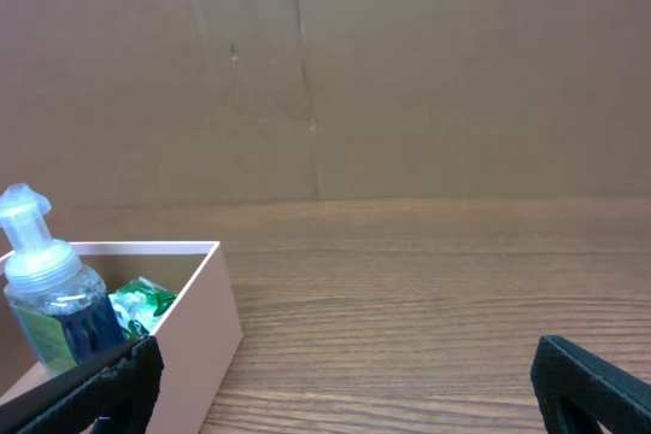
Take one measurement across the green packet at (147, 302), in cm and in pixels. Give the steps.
True size ≈ 4.2 cm
Opposite edges: (117, 316), (170, 293)
Size in pixels = √((170 − 117)² + (316 − 293)²) = 58 px
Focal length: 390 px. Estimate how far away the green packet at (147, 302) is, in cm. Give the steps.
Depth = focal length × true size ÷ size in pixels = 390 × 4.2 ÷ 58 = 28.2 cm
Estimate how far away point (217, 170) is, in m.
0.631
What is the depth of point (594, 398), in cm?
7.2
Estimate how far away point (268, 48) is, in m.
0.539
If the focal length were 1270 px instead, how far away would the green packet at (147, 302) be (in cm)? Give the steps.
Depth = focal length × true size ÷ size in pixels = 1270 × 4.2 ÷ 58 = 92.0 cm
